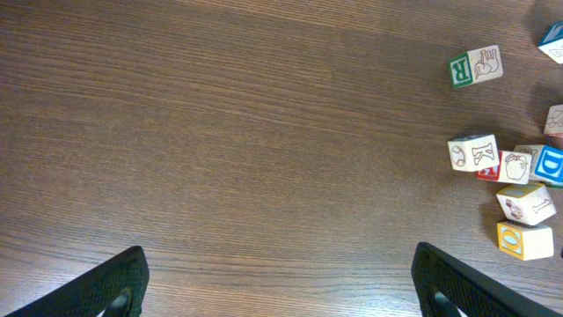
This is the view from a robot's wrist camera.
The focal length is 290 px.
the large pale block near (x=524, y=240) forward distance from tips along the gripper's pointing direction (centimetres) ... 14.3
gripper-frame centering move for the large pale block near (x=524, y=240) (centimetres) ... 23.8 right, then 12.1 down
